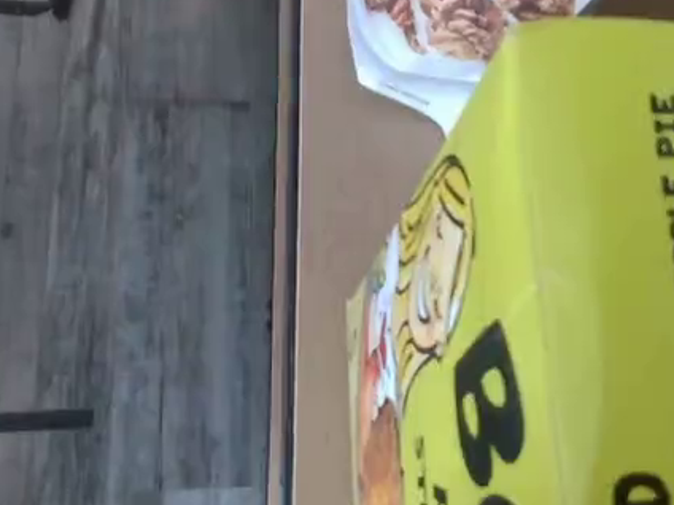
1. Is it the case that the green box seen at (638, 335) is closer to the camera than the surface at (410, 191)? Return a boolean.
true
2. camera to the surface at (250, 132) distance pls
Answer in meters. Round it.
1.09 m
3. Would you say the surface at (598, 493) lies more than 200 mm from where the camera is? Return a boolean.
false
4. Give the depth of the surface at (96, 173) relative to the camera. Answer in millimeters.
1054 mm
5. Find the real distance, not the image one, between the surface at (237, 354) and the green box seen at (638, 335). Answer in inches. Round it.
36 in
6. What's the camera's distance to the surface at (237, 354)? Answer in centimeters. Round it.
100 cm
